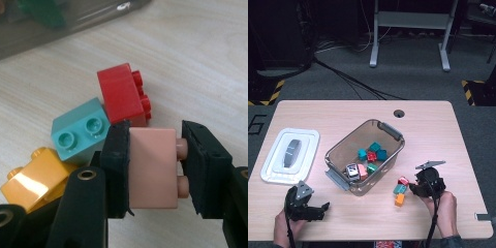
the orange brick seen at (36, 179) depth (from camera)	116 millimeters
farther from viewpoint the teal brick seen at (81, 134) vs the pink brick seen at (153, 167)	The teal brick
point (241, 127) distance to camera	139 millimeters
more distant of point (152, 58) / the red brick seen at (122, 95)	Point (152, 58)
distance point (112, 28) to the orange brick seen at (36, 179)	122 millimeters
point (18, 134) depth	159 millimeters
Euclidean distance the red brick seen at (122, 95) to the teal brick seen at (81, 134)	31 millimeters
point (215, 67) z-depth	153 millimeters
